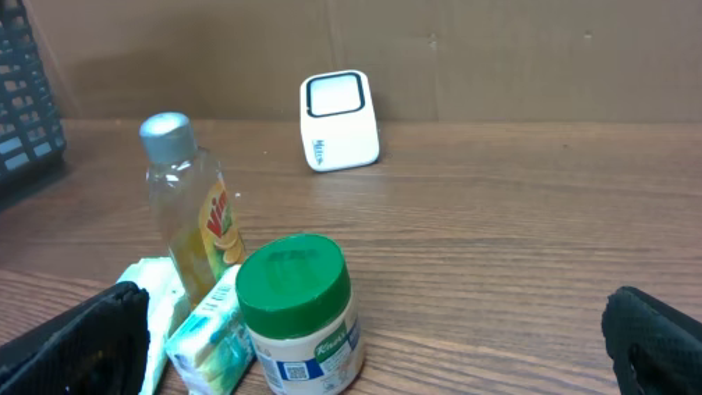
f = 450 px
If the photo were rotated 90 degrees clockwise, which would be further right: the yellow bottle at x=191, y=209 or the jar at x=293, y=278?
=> the yellow bottle
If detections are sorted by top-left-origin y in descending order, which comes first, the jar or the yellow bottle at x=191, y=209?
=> the jar
